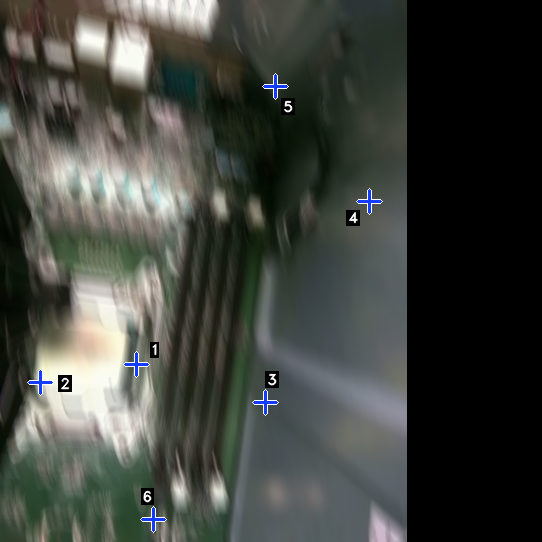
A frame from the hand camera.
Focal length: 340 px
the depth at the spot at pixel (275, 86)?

Approximately 15.0 cm.

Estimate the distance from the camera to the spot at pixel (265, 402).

16.9 cm or so.

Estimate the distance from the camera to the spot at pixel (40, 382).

16.4 cm from the camera.

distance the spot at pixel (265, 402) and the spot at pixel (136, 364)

Looks like 7.0 cm.

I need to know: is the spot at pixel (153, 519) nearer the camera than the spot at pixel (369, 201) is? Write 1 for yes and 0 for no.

0

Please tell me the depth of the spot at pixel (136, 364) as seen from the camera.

It's about 17.9 cm away.

